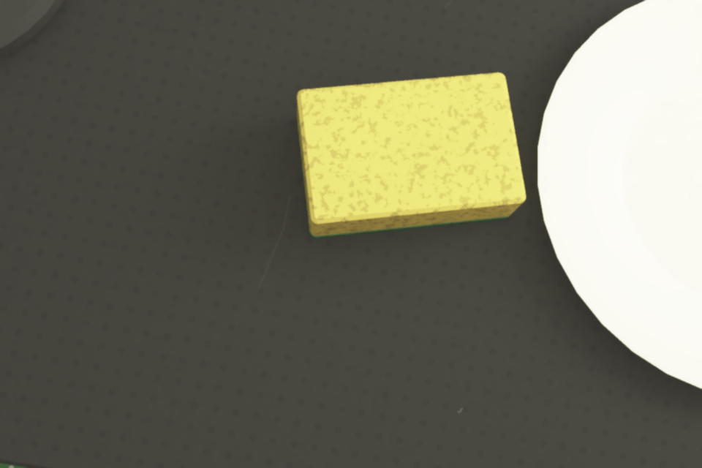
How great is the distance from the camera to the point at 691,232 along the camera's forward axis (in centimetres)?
46.3

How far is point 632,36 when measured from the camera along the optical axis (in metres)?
0.479

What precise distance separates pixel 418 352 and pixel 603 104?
17.4cm

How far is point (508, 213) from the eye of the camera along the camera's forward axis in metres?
0.448

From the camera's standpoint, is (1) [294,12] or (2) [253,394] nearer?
(2) [253,394]

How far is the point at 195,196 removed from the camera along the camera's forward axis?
0.453 metres

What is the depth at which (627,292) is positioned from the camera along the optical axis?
1.460ft

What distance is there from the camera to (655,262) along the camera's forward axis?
0.457 metres

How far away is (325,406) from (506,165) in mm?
155

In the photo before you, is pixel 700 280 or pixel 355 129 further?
pixel 700 280

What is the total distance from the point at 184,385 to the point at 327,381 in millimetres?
73

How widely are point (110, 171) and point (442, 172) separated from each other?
179 millimetres

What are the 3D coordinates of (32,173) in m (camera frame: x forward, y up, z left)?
(0.450, 0.032, 0.171)

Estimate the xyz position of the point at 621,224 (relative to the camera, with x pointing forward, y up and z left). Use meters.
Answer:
(0.459, 0.005, -0.148)

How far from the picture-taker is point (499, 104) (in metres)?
0.437

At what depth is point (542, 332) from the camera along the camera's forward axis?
449mm

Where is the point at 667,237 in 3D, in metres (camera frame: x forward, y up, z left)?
(0.461, -0.002, -0.175)

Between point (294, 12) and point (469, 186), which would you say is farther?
point (294, 12)

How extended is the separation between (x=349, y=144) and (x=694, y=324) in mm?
207

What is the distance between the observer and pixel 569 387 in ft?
1.453

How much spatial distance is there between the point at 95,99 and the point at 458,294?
8.89 inches
